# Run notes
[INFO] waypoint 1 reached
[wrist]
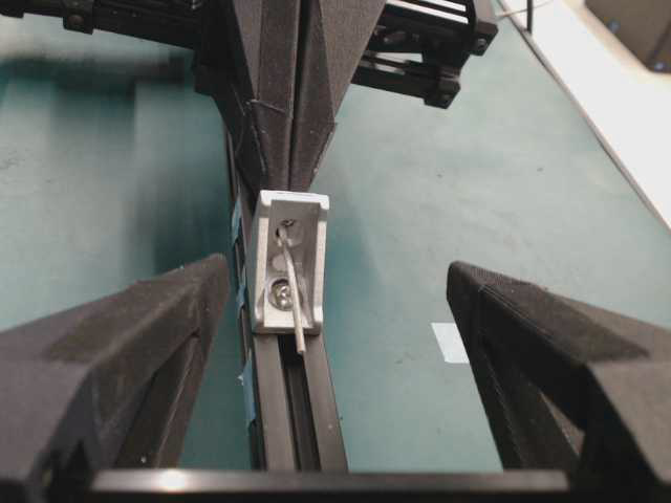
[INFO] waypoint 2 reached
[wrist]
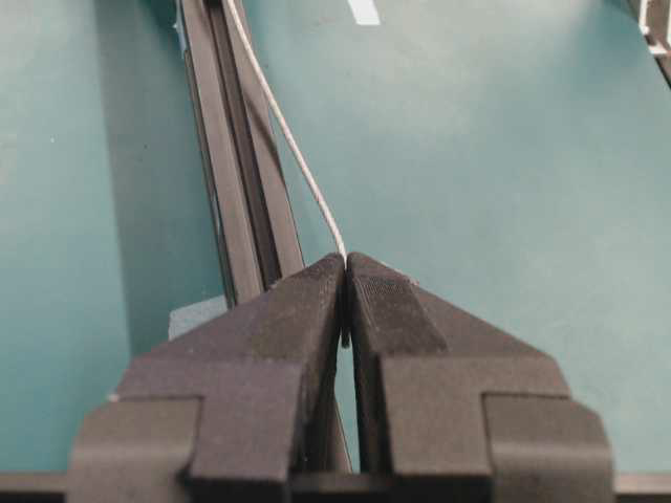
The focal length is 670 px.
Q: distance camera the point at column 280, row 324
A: 82 millimeters
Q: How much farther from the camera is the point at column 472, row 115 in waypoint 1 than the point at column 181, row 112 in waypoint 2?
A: 126 millimeters
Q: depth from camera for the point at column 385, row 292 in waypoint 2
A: 98 millimeters
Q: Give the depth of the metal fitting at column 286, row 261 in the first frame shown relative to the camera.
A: 187 millimeters
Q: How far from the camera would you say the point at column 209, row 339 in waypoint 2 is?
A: 75 millimeters
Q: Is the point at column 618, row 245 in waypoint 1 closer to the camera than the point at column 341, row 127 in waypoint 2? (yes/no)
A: No
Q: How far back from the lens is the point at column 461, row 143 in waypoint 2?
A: 255 millimeters
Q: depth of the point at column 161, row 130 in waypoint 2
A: 230 millimeters
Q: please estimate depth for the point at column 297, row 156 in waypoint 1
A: 187 millimeters
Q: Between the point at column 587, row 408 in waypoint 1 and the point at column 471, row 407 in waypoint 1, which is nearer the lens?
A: The point at column 587, row 408 in waypoint 1
